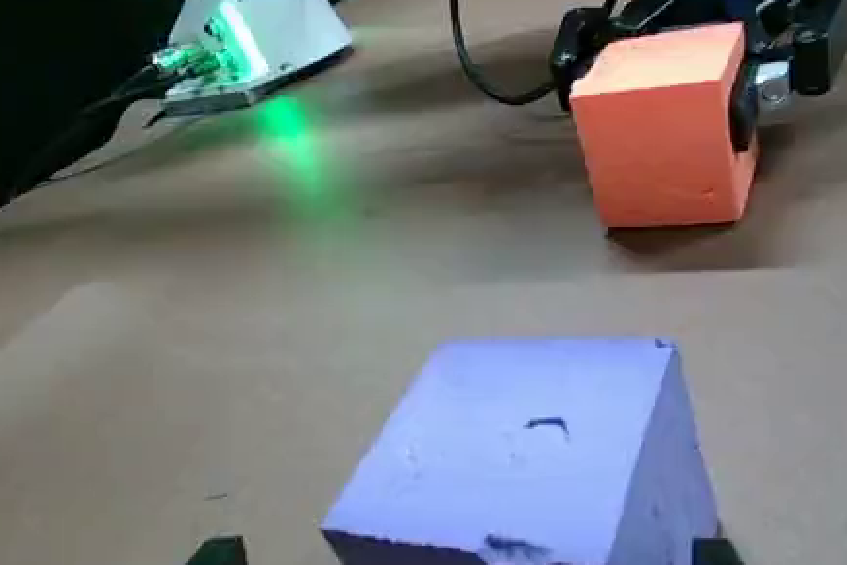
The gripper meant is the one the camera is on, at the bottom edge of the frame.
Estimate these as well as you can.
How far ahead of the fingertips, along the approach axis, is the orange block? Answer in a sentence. The remaining forward travel before the fingers are even with the orange block is 150 mm.
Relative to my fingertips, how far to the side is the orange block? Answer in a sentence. I need to move sideways to line up with the orange block, and the move is 65 mm right.
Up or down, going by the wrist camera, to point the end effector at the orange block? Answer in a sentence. For pointing at the orange block, the required shift in the wrist image is up.
